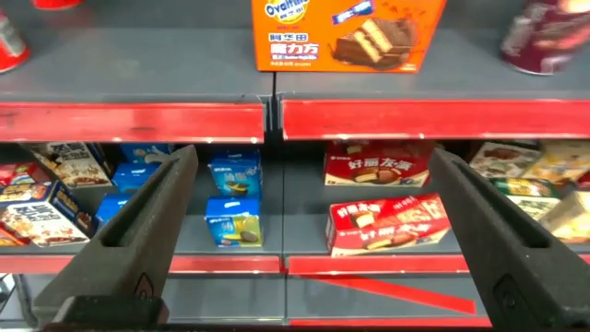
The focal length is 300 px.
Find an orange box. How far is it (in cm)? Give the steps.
Location: (346, 34)
Endpoints: (253, 36), (432, 36)
Size in pixels = 432 - 253 = 179 px
Physical size ~ 17.4 cm
Distance from the camera = focal length * physical size / size in pixels = 300 * 17.4 / 179 = 29.2 cm
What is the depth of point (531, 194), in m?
0.519
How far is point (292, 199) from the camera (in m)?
0.714
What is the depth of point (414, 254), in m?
0.620
